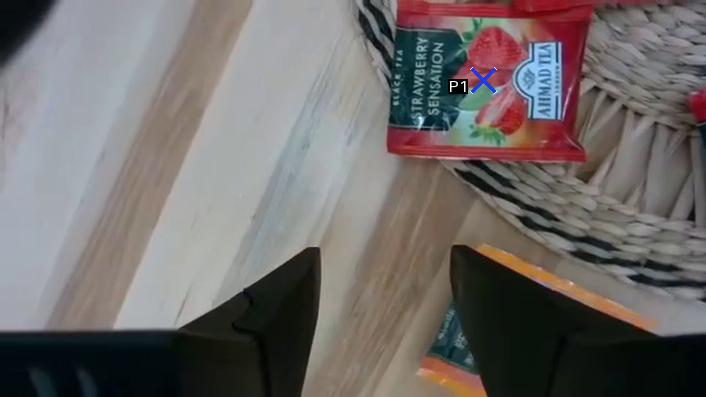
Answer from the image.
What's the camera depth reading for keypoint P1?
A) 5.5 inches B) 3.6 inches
A)

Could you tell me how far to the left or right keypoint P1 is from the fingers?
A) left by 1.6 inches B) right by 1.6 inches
B)

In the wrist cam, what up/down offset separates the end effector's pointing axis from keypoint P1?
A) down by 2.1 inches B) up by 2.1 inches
B)

